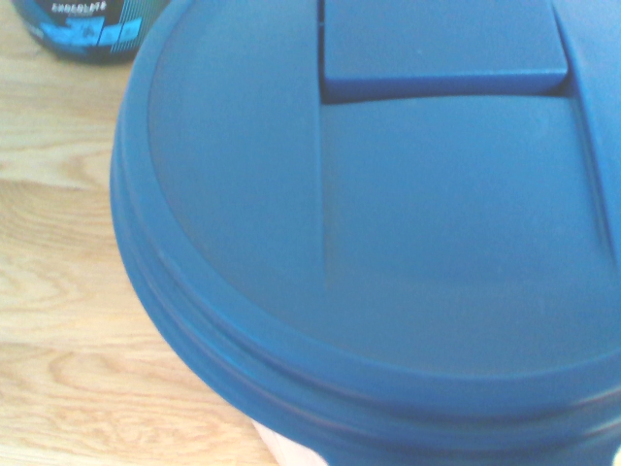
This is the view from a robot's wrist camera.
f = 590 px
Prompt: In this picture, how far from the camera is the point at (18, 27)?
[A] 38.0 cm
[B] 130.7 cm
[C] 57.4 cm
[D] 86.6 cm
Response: [A] 38.0 cm

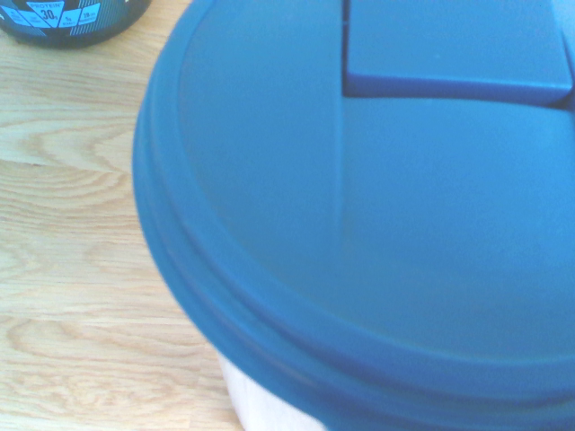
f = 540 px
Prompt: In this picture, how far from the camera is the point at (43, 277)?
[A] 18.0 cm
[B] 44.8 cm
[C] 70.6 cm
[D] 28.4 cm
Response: [D] 28.4 cm

